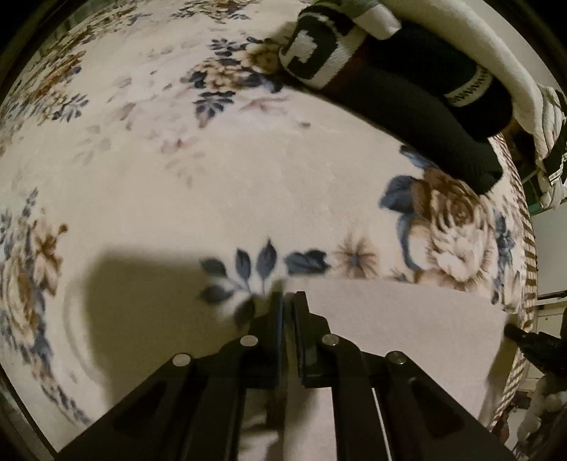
d_depth(the point at (358, 72), the point at (110, 303)) (centimetres) = 5.6
closer: the point at (344, 351) or the flowery blanket at (213, 184) = point at (344, 351)
the white cloth at (396, 318) depth (from camera) (centimetres) = 14.2
proximity winner the point at (335, 186) vs the point at (194, 364) = point at (194, 364)
depth to the point at (465, 221) (centimetres) = 18.7
camera range to the point at (139, 225) (centimetres) = 12.4
point-to-point distance the flowery blanket at (213, 184)–the point at (335, 186) (centimetres) = 9.5
